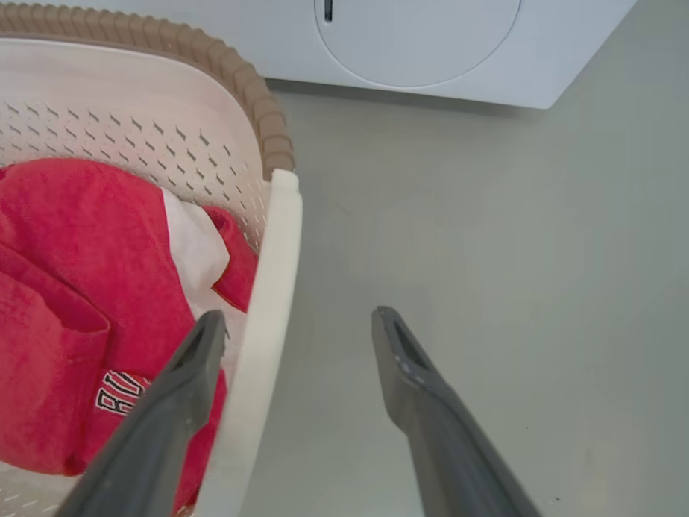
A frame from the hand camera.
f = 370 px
Checking: how far is the spot at (166, 188) from my camera right now, in inches?
Answer:
7.5 inches
Is the spot at (0, 463) nearer to the point the photo was taken from than the spot at (664, 287)?
Answer:
Yes
does the white washing machine located at (411, 41) sit closer to the lens than the spot at (314, 118) does
Answer:
Yes
Estimate the distance from the camera to the spot at (519, 381). Report lengths in inches.
Answer:
10.3 inches
What's the range from the camera to the spot at (626, 319), in inches?
Answer:
10.7 inches
